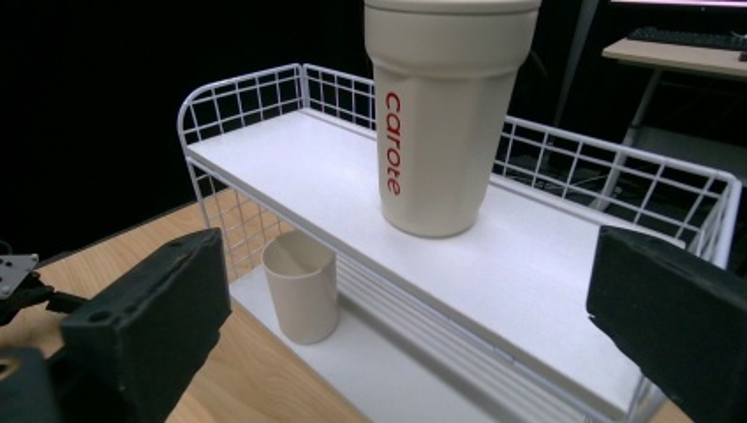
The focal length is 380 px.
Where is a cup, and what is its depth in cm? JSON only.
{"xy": [300, 261], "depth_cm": 41.6}
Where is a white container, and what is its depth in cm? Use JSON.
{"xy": [446, 46], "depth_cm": 16.8}
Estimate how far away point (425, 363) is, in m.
0.383
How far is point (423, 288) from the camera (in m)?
0.208
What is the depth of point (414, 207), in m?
0.230
